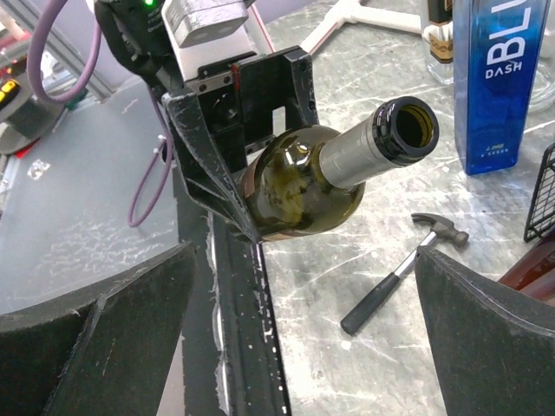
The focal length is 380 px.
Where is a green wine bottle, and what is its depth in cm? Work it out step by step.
Pixel: (302, 182)
Endpoints: (330, 129), (354, 210)
Size in the image = sqrt((354 - 330)**2 + (210 - 129)**2) = 84 px
Physical size ~ 5.4 cm
Distance = focal length * physical size / size in the image = 380 * 5.4 / 84 = 24.4 cm
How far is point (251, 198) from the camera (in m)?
0.274
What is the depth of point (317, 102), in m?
0.610
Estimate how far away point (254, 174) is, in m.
0.265
